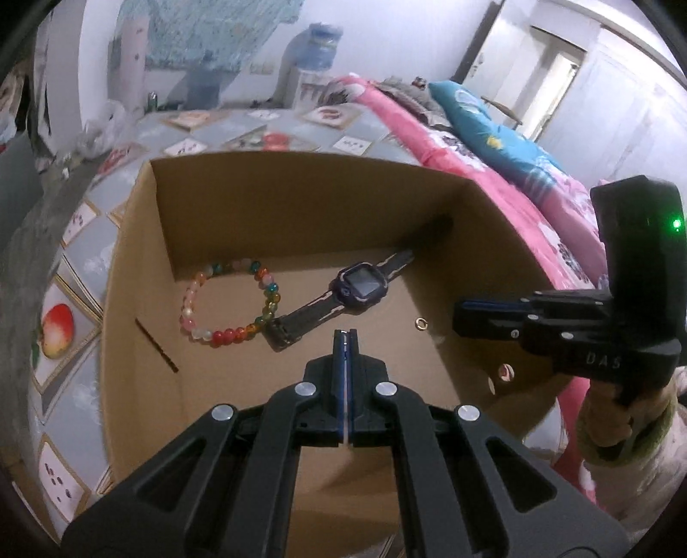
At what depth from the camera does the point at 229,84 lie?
1.463 m

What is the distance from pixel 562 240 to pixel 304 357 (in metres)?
0.696

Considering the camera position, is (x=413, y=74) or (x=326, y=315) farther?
(x=413, y=74)

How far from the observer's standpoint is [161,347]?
0.129 meters

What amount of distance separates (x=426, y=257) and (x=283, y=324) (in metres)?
0.191

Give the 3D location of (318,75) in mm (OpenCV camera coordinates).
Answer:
(-193, -1410, 1491)

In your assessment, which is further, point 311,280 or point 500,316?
point 311,280

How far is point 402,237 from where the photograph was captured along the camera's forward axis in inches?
11.59

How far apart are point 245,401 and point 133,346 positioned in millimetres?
99

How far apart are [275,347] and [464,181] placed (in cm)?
24.5

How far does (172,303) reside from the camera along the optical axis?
7.00 inches

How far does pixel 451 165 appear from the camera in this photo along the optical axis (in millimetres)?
479

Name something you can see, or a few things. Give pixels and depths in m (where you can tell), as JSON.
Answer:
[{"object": "water jug", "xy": [317, 47]}, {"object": "open cardboard box", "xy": [142, 266], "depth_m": 0.116}, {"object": "fruit-patterned table cover", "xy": [59, 326]}, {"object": "pink bed", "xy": [507, 180], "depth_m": 0.597}, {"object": "teal pillow", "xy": [485, 125], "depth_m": 0.622}, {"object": "coloured bead bracelet", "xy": [270, 295]}]

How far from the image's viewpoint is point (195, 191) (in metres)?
0.162

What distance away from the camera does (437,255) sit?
305mm

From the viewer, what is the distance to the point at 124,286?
8.8 cm

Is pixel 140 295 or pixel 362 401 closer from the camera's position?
pixel 362 401

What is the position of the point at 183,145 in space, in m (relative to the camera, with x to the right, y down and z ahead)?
(-0.259, -0.205, 0.327)
